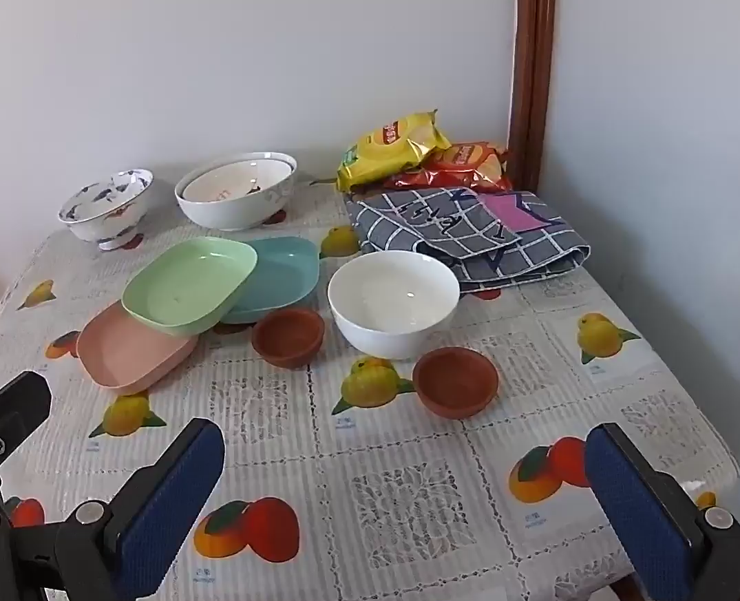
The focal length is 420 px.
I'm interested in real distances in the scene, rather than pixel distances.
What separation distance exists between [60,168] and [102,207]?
14.5 centimetres

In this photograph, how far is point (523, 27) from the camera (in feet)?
2.027

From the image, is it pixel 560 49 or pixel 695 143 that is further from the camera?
pixel 560 49

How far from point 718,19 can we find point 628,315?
0.465 meters

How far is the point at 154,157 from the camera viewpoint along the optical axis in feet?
2.204

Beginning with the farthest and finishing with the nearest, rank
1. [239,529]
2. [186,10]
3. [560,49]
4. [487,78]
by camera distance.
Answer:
[487,78] → [560,49] → [186,10] → [239,529]

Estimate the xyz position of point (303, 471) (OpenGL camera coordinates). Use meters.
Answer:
(-0.054, -0.134, -0.313)

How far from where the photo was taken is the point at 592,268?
2.170 feet

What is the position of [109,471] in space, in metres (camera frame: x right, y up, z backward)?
(-0.236, -0.150, -0.305)

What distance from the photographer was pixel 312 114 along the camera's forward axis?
691 millimetres

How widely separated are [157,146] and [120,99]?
0.384 feet

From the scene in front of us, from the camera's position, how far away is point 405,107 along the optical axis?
2.343 feet

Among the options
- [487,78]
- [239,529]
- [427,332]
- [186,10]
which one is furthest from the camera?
[487,78]

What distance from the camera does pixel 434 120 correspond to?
61.4 centimetres

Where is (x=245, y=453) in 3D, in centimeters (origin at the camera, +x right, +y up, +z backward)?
(-10.4, -12.5, -32.5)

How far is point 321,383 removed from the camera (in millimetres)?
383

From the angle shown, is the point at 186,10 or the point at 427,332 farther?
the point at 186,10

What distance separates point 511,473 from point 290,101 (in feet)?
2.154

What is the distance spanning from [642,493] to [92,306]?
60.6 centimetres

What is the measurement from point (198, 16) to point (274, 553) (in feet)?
2.429

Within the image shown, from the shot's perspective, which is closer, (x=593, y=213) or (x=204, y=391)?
(x=204, y=391)

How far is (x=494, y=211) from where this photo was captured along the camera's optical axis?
21.13 inches

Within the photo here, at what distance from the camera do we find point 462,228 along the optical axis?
20.62 inches
